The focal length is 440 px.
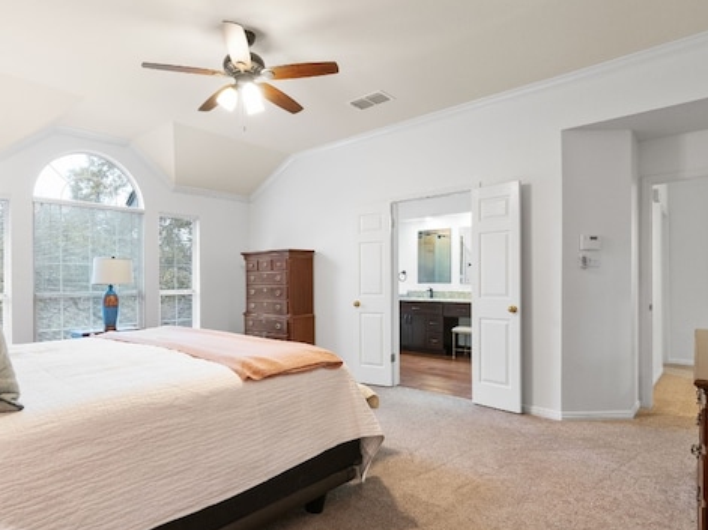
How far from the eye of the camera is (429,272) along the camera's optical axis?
731 centimetres

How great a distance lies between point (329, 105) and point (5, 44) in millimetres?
2530

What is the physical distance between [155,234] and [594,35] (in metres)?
4.58

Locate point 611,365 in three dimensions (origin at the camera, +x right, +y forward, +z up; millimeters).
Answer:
(2077, 3811, -829)

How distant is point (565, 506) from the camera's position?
7.56ft

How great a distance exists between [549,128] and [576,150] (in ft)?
0.94

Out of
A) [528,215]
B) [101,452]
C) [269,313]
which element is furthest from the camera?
[269,313]

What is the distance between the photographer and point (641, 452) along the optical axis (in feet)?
10.00

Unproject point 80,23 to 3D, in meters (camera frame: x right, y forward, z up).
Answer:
(-1.72, 2.67, 1.52)

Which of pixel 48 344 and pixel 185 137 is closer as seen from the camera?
pixel 48 344

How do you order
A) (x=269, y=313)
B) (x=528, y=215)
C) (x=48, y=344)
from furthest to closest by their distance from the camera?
(x=269, y=313) → (x=528, y=215) → (x=48, y=344)

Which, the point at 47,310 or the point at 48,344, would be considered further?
the point at 47,310

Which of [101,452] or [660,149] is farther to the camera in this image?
[660,149]

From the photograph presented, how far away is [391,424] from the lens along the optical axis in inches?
138

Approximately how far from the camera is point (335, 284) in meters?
5.33

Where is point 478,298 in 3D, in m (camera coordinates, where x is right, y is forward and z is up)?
(1.13, 4.22, -0.31)

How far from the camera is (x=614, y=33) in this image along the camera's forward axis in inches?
125

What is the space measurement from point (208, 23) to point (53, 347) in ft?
7.21

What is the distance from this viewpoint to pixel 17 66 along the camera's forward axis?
3.13m

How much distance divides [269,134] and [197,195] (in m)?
1.39

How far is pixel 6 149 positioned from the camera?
396cm

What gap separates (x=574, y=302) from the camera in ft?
12.6

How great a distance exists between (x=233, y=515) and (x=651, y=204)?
4.30 metres
